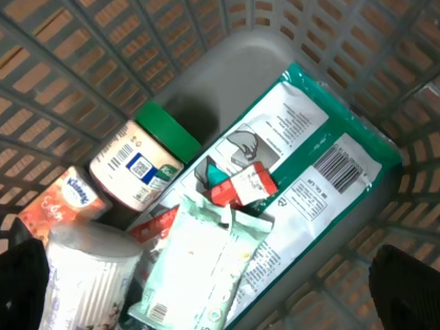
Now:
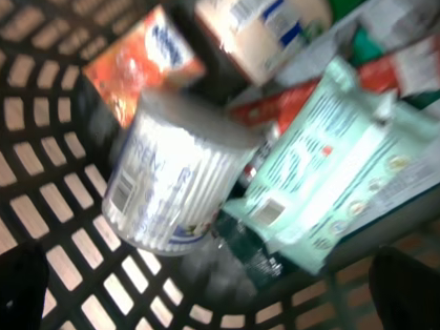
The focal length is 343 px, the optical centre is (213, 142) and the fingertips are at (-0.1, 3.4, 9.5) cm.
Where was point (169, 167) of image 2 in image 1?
[67, 278]
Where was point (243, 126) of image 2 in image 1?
[135, 242]
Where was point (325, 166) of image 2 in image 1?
[191, 263]
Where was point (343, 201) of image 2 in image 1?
[212, 291]
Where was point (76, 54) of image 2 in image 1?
[12, 205]
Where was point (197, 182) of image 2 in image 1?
[90, 287]
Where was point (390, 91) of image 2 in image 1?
[231, 203]
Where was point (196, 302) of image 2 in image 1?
out of view
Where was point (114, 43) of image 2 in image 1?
[41, 193]
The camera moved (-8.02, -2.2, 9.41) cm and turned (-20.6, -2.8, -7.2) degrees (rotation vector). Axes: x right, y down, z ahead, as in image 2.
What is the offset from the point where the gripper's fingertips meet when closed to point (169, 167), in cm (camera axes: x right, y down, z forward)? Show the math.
In image 1: (67, 278)
Lens distortion: small
With the camera's turn undone = (67, 278) rotated by (20.6, 2.8, 7.2) degrees = (88, 131)
Shift in x = 88 - 169 = -81 px
Pixels from centre = 88 - 213 = -125 px
Depth = (focal length · move right - pixels from centre · move ahead) / shift = (343 · (-8.02) - (-125) · 9.41) / (-81) = (-2750.86 - (-1176.25)) / (-81) = -1574.61 / (-81) = 19.4 cm
Right of the camera = (x - centre x) · depth / focal length = (169 - 213) · 19.4 / 343 = -2.5 cm
Down from the camera = (y - centre y) · depth / focal length = (167 - 142) · 19.4 / 343 = 1.4 cm
From the fingertips = (right, down, depth) - fingertips = (-2.5, 1.4, 19.4) - (-0.1, 3.4, 9.5) = (-2.4, -2.0, 9.9) cm
Between the fingers? no
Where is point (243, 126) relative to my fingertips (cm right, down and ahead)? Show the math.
In image 1: (135, 242)
Lens distortion: small
With the camera's turn undone = (135, 242) rotated by (20.6, 2.8, 7.2) degrees = (151, 107)
Shift in x = 151 - 243 = -92 px
Pixels from centre = 151 - 213 = -62 px
Depth = (focal length · move right - pixels from centre · move ahead) / shift = (343 · (-8.02) - (-62) · 9.41) / (-92) = (-2750.86 - (-583.42)) / (-92) = -2167.44 / (-92) = 23.6 cm
Right of the camera = (x - centre x) · depth / focal length = (243 - 213) · 23.6 / 343 = 2.1 cm
Down from the camera = (y - centre y) · depth / focal length = (126 - 142) · 23.6 / 343 = -1.1 cm
From the fingertips = (right, down, depth) - fingertips = (2.1, -1.1, 23.6) - (-0.1, 3.4, 9.5) = (2.2, -4.5, 14.1) cm
Between the fingers? no
